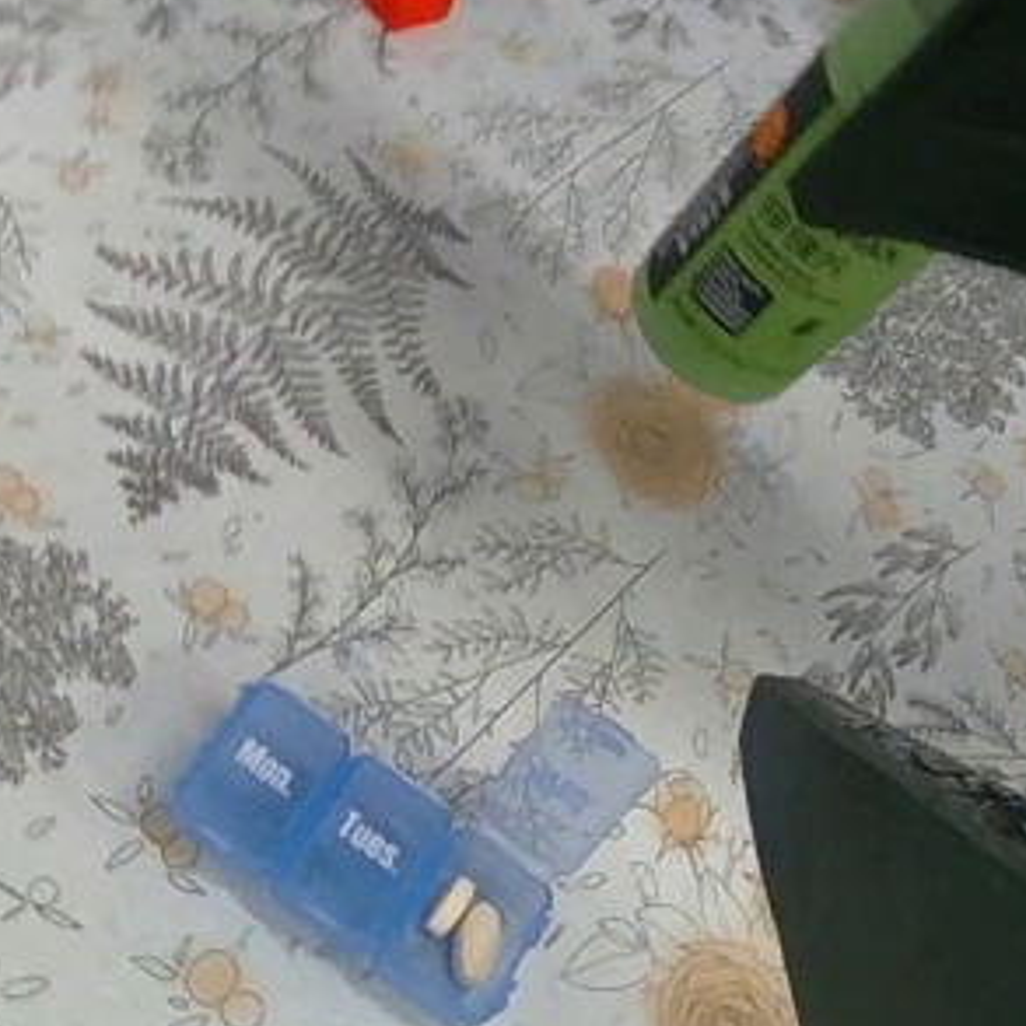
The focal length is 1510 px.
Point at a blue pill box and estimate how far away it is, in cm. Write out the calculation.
Pixel: (302, 810)
Opposite edges: (245, 687), (551, 891)
Apparent span = sqrt((551 - 245)^2 + (891 - 687)^2) = 368 px
Actual span: about 8.3 cm
Distance = focal length * actual span / apparent span = 1510 * 8.3 / 368 = 34.1 cm
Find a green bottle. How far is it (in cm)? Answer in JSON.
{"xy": [768, 285], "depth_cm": 33.4}
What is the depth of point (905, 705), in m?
0.43
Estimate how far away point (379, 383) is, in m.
0.43
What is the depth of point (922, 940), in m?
0.11
